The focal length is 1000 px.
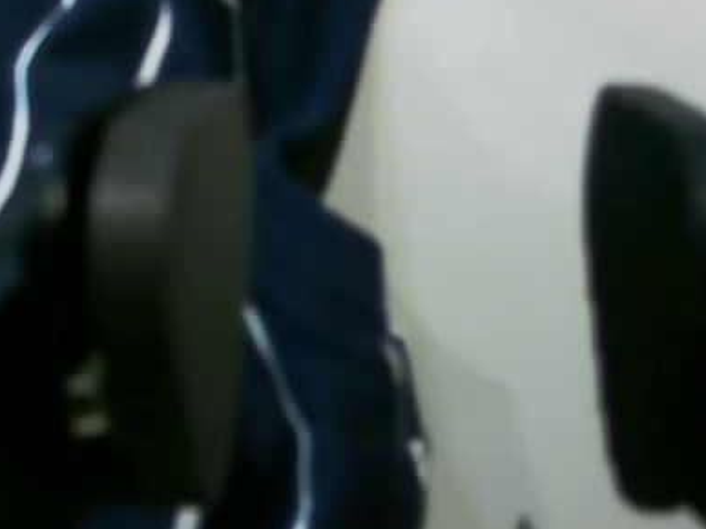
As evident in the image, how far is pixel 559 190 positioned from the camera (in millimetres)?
215

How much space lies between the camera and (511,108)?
219 millimetres

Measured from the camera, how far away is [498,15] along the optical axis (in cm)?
22.1

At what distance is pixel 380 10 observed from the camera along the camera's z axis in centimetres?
23.0

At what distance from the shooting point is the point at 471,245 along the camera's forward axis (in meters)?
0.221

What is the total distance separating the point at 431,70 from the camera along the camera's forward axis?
22.5 centimetres

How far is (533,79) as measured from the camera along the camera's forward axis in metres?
0.218

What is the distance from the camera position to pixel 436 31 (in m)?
0.225

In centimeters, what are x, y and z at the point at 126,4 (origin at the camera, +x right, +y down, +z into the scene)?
(-5.3, -6.1, 23.4)

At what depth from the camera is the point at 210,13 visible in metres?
0.234
